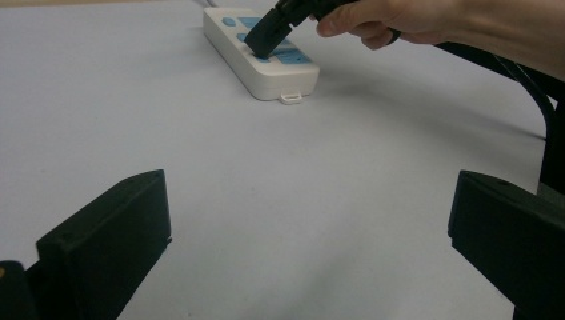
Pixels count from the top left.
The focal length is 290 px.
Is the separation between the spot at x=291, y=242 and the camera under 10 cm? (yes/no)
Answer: No
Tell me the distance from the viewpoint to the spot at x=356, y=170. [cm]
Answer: 23.5
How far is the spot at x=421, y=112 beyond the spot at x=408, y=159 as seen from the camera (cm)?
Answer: 7.0
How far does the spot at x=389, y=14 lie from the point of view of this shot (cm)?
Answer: 24.1
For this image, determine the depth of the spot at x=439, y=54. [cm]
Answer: 49.2
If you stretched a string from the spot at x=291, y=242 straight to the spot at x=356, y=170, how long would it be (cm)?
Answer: 9.1
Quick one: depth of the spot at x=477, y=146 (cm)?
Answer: 30.4
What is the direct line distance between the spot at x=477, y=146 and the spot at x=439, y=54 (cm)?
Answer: 25.9
